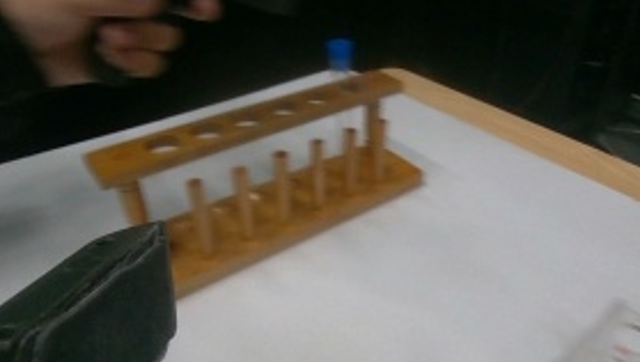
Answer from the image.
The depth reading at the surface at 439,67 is 1.681m.
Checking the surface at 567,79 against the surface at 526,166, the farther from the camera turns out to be the surface at 567,79.
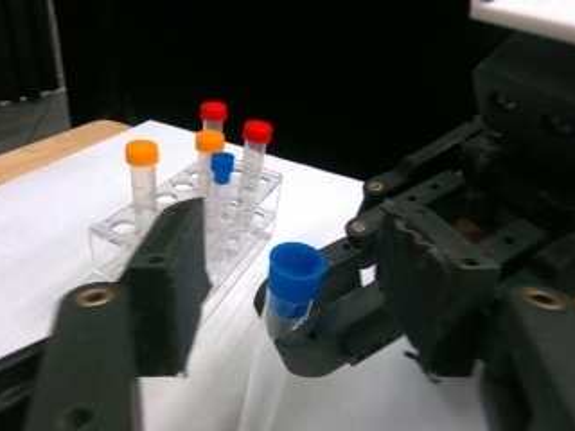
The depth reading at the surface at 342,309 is 0.124m.
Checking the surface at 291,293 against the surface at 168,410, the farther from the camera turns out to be the surface at 168,410.
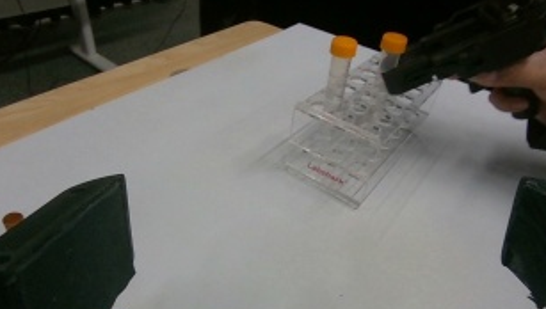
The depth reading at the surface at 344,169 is 0.338m.
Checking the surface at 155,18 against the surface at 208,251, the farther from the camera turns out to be the surface at 155,18.
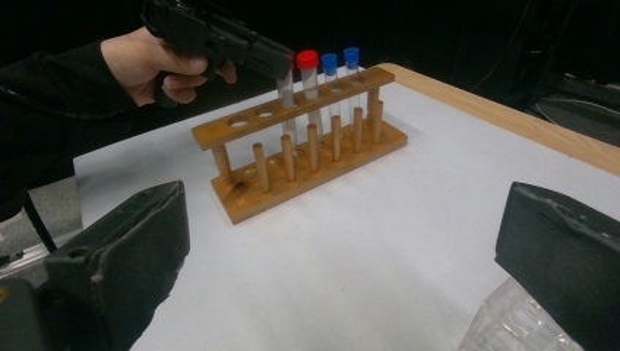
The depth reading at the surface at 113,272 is 0.058m.
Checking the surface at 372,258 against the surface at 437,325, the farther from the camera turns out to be the surface at 372,258.
